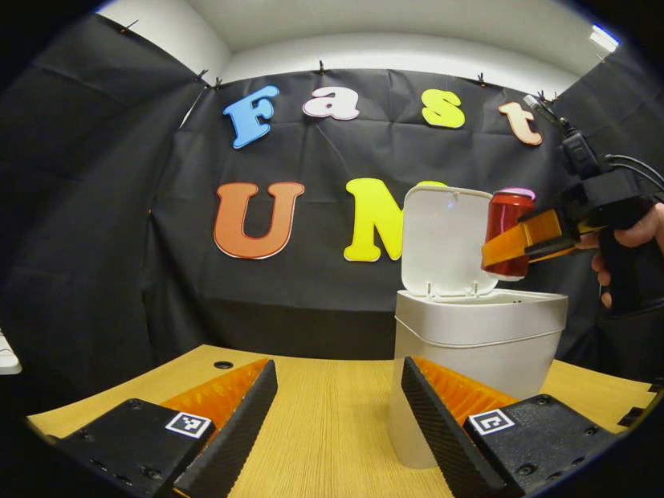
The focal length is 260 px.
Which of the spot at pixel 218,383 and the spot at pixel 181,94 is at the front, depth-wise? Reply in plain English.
Comparing the spot at pixel 218,383 with the spot at pixel 181,94, the nearer to the camera is the spot at pixel 218,383.
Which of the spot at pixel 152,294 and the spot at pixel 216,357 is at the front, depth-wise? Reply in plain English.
Comparing the spot at pixel 152,294 with the spot at pixel 216,357, the nearer to the camera is the spot at pixel 216,357.
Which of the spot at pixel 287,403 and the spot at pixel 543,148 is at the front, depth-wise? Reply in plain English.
Comparing the spot at pixel 287,403 with the spot at pixel 543,148, the nearer to the camera is the spot at pixel 287,403.
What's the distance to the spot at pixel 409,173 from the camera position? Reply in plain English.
The estimated depth of the spot at pixel 409,173 from the camera is 77.1 cm.
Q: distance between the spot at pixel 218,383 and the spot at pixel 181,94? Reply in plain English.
Taking depth into account, the spot at pixel 218,383 and the spot at pixel 181,94 are 114.8 cm apart.
